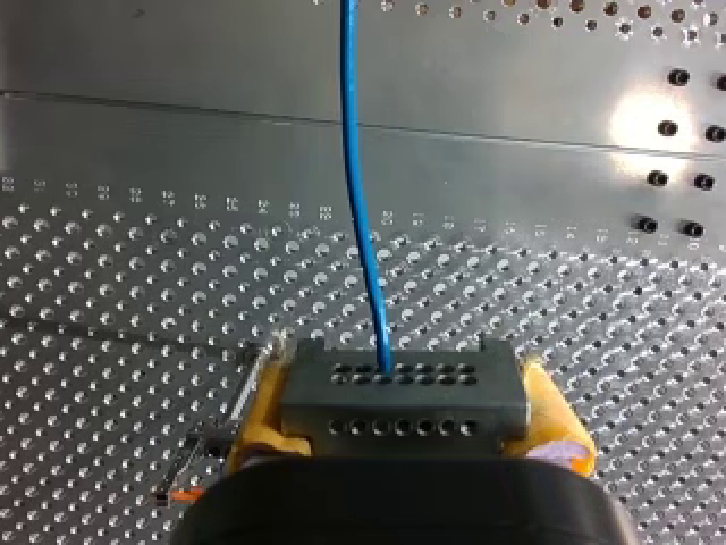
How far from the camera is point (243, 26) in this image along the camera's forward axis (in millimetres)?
411

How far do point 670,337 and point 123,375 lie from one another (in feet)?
1.233

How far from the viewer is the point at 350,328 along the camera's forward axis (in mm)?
461

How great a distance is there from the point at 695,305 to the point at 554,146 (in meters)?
0.146

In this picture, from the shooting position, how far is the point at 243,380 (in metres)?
0.472

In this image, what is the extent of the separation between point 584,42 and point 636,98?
47 mm

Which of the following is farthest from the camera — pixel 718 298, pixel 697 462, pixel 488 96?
pixel 697 462

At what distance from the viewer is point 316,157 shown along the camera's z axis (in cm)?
43.1

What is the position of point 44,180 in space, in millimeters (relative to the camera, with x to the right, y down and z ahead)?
(-199, -57, 441)

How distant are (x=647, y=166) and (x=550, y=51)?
95 mm

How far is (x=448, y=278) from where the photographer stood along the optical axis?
0.450m

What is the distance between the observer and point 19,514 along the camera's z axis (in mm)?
513

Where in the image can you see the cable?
(359, 185)

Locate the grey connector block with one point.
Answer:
[409, 414]

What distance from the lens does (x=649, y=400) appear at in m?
0.470

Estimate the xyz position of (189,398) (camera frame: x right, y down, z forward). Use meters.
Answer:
(-0.121, 0.088, 0.481)

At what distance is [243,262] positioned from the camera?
1.484 feet

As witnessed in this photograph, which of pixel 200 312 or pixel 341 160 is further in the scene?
pixel 200 312
